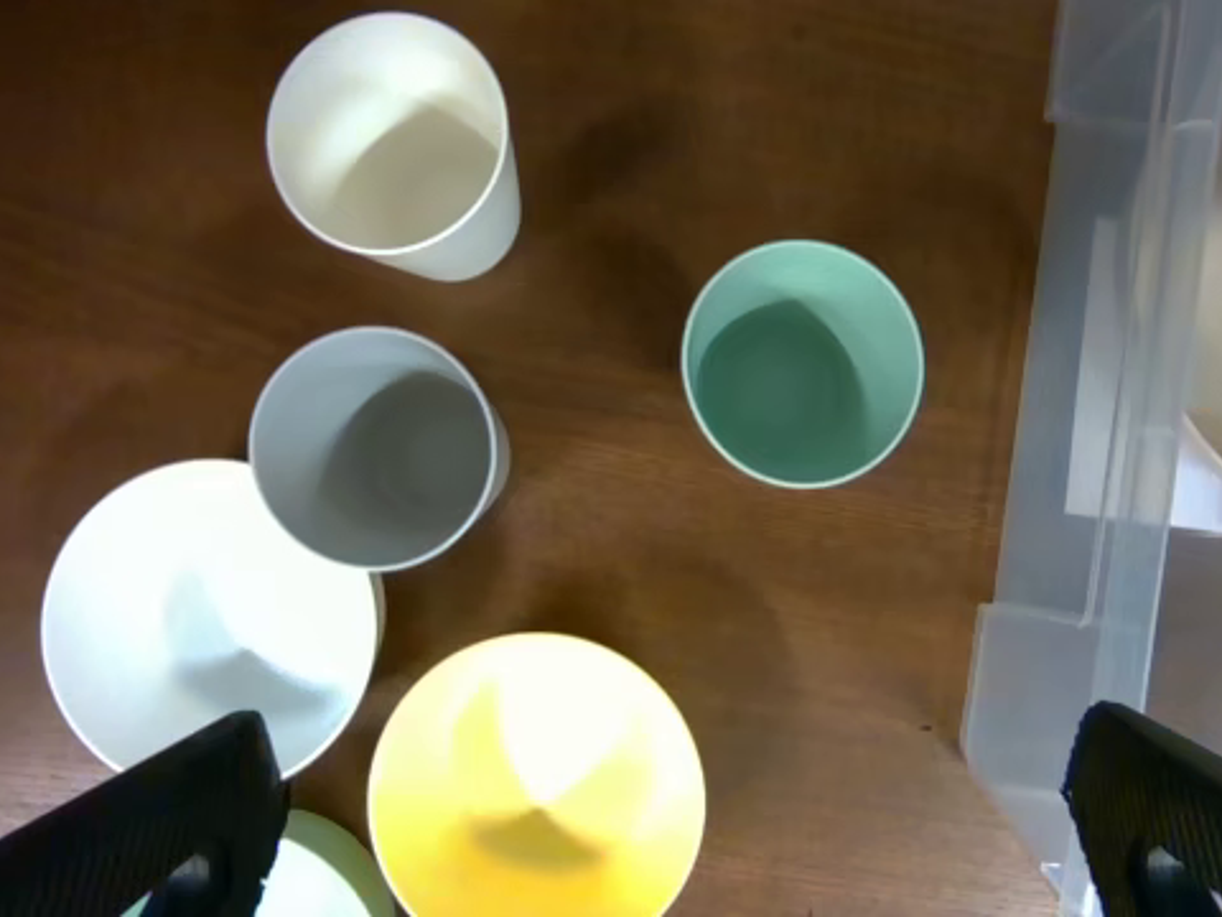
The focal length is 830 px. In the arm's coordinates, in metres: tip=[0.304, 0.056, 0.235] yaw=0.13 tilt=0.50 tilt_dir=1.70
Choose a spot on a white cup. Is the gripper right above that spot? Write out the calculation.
White cup: pixel (385, 131)
Where the gripper would land: (678, 572)
Gap right in the picture ≈ -0.114 m
Gap up in the picture ≈ 0.168 m
Picture right, in the arm's axes = (cos(yaw), sin(yaw)) = (cos(0.13), sin(0.13)) = (0.992, 0.130)
Picture up, in the arm's axes = (-sin(yaw), cos(yaw)) = (-0.130, 0.992)
Move = gap right × picture right + gap up × picture up = -0.114 × (0.992, 0.130) + 0.168 × (-0.130, 0.992) = (-0.135, 0.152) m
New position = tip + move = (0.304, 0.056) + (-0.135, 0.152) = (0.169, 0.208) m
Length of the move = √((-0.135)² + 0.152²) = 0.203 m
Lined up (within 0.02 m)? 0.203 ≥ 0.02, so no
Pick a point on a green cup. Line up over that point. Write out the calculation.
Green cup: pixel (803, 357)
Where the gripper would land: (678, 572)
Gap right in the picture ≈ 0.049 m
Gap up in the picture ≈ 0.088 m
Picture right, in the arm's axes = (cos(yaw), sin(yaw)) = (cos(0.13), sin(0.13)) = (0.992, 0.130)
Picture up, in the arm's axes = (-sin(yaw), cos(yaw)) = (-0.130, 0.992)
Move = gap right × picture right + gap up × picture up = 0.049 × (0.992, 0.130) + 0.088 × (-0.130, 0.992) = (0.037, 0.094) m
New position = tip + move = (0.304, 0.056) + (0.037, 0.094) = (0.341, 0.150) m
Length of the move = √(0.037² + 0.094²) = 0.101 m
Lined up to begin with (within 0.02 m)? 0.101 ≥ 0.02, so no
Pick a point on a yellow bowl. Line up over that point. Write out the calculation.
Yellow bowl: pixel (538, 775)
Where the gripper would land: (678, 572)
Gap right in the picture ≈ -0.056 m
Gap up in the picture ≈ -0.083 m
Picture right, in the arm's axes = (cos(yaw), sin(yaw)) = (cos(0.13), sin(0.13)) = (0.992, 0.130)
Picture up, in the arm's axes = (-sin(yaw), cos(yaw)) = (-0.130, 0.992)
Move = gap right × picture right + gap up × picture up = -0.056 × (0.992, 0.130) + (-0.083) × (-0.130, 0.992) = (-0.045, -0.090) m
New position = tip + move = (0.304, 0.056) + (-0.045, -0.090) = (0.259, -0.034) m
Length of the move = √((-0.045)² + (-0.090)²) = 0.101 m
Lined up to begin with (within 0.02 m)? 0.101 ≥ 0.02, so no
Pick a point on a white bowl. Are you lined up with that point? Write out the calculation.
White bowl: pixel (210, 622)
Where the gripper would land: (678, 572)
Gap right in the picture ≈ -0.192 m
Gap up in the picture ≈ -0.023 m
Picture right, in the arm's axes = (cos(yaw), sin(yaw)) = (cos(0.13), sin(0.13)) = (0.992, 0.130)
Picture up, in the arm's axes = (-sin(yaw), cos(yaw)) = (-0.130, 0.992)
Move = gap right × picture right + gap up × picture up = -0.192 × (0.992, 0.130) + (-0.023) × (-0.130, 0.992) = (-0.187, -0.048) m
New position = tip + move = (0.304, 0.056) + (-0.187, -0.048) = (0.117, 0.008) m
Length of the move = √((-0.187)² + (-0.048)²) = 0.193 m
Lined up (within 0.02 m)? 0.193 ≥ 0.02, so no
